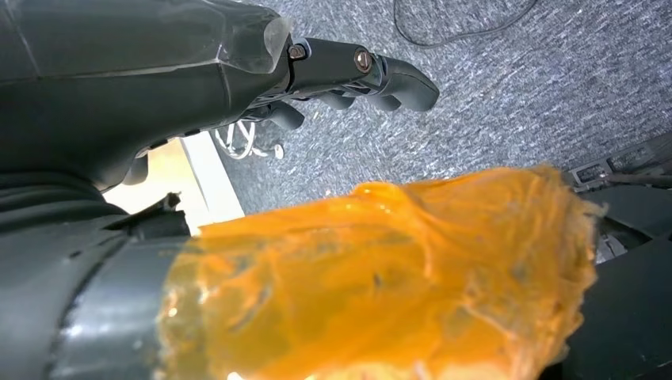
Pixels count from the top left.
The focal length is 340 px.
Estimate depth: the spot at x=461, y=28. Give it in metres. 0.656
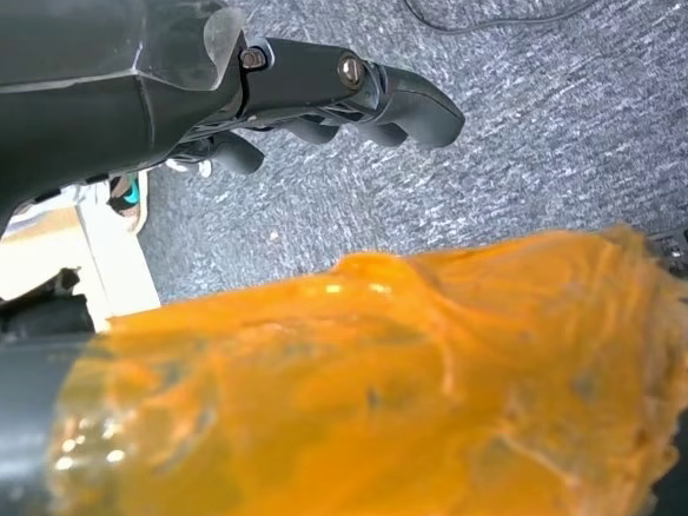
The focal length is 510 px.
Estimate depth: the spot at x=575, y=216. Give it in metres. 0.655
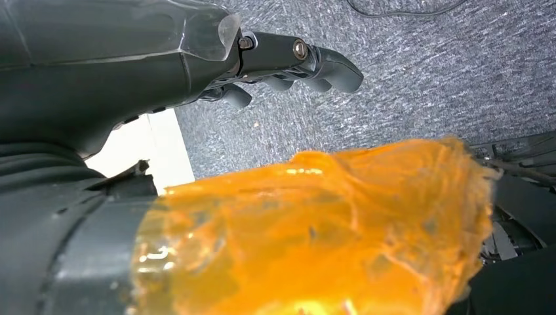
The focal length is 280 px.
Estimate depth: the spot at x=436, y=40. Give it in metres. 0.582
